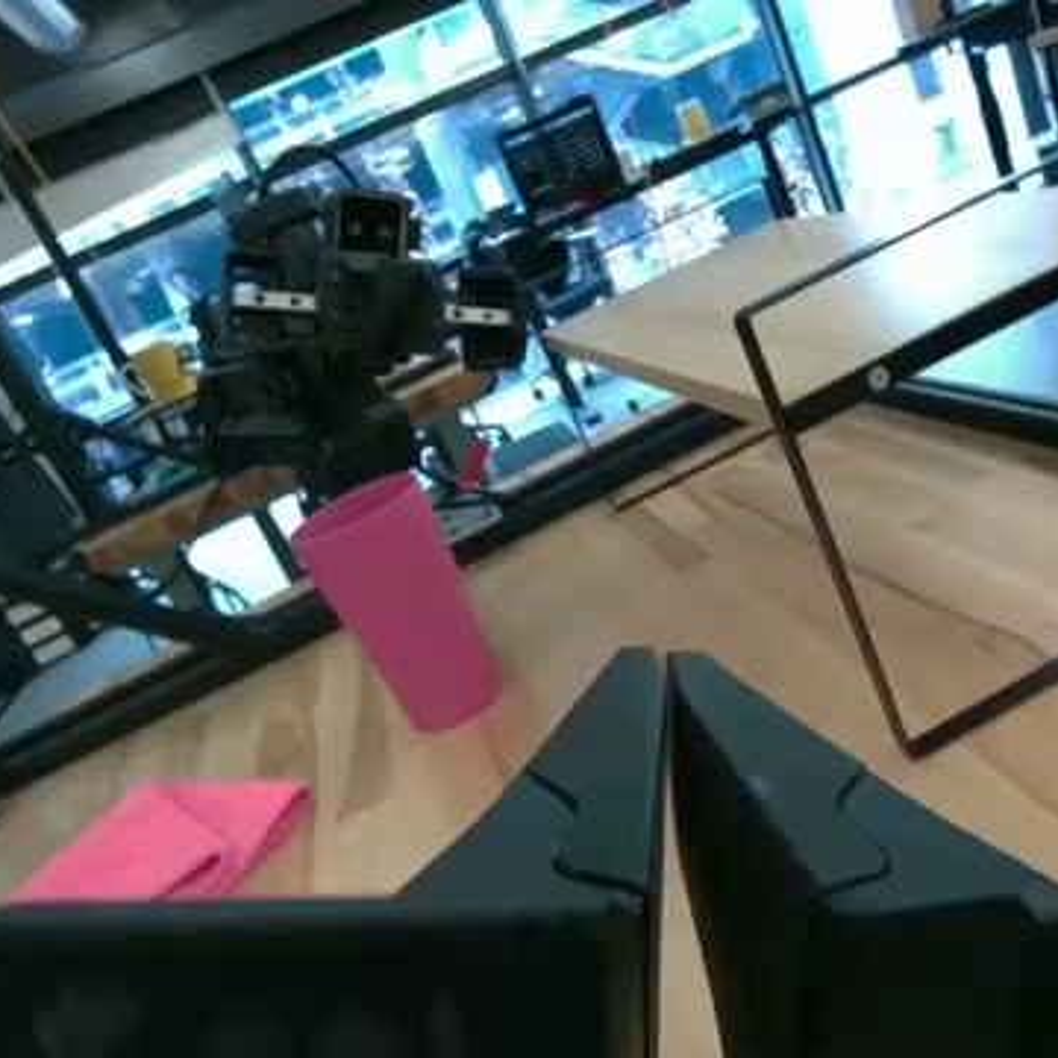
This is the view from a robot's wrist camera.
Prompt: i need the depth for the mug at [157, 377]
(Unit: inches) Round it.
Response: about 79 inches

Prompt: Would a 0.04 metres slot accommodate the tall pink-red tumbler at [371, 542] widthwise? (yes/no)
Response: no

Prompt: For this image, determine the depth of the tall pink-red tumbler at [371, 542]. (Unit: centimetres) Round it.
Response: about 49 centimetres

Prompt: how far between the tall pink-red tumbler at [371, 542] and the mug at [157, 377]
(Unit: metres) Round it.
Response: about 1.74 metres

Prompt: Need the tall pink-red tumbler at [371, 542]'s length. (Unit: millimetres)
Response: about 145 millimetres

